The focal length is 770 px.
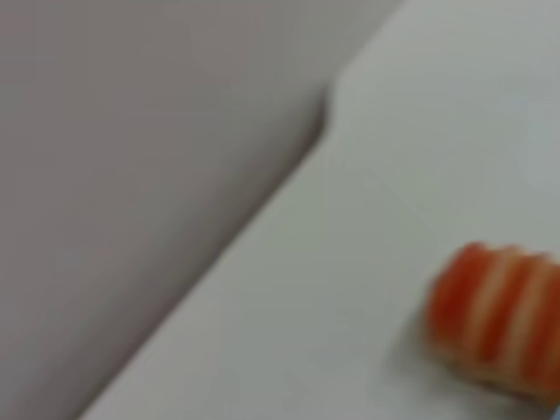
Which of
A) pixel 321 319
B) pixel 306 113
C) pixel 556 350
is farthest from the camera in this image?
pixel 306 113

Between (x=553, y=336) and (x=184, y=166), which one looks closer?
(x=553, y=336)

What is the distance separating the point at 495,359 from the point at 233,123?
18.1 centimetres

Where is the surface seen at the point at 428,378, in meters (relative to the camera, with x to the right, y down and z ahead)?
(0.063, 0.072, 0.326)

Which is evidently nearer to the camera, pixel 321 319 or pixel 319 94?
pixel 321 319

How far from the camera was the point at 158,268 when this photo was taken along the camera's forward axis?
15.52 inches

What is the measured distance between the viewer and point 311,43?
1.419 ft

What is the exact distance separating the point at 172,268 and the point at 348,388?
122mm

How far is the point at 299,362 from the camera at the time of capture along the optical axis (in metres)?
0.344

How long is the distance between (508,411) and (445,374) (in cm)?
2.9

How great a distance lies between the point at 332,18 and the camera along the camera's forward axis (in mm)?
439

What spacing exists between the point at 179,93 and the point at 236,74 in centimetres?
4.0

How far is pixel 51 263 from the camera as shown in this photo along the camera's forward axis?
1.098 feet

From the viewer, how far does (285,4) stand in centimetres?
39.9

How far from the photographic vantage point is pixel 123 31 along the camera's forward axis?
0.319 metres

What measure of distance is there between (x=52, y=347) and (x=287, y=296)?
0.361 feet

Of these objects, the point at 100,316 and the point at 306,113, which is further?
the point at 306,113

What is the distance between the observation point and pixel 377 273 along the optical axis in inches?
14.41

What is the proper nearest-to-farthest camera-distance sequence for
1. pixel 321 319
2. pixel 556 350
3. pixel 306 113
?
pixel 556 350, pixel 321 319, pixel 306 113

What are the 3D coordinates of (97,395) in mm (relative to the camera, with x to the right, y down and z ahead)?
(-92, 94, 392)

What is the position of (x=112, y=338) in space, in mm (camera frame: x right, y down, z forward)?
(-83, 64, 385)

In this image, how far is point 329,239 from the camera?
386mm

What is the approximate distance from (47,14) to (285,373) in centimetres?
17.7
